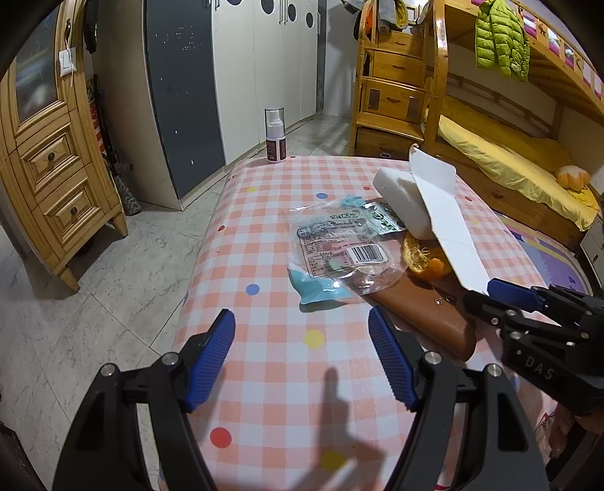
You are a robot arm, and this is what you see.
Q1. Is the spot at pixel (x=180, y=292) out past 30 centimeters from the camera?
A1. Yes.

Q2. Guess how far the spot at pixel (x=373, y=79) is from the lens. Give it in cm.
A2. Around 117.5 centimeters.

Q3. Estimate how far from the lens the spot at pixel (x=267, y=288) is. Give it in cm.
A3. Around 19.6 centimeters.

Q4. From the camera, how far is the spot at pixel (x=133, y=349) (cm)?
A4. Around 54.3 centimeters.

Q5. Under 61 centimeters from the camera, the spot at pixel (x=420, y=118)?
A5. No.

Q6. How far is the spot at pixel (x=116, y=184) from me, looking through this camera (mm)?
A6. Around 889 millimeters.

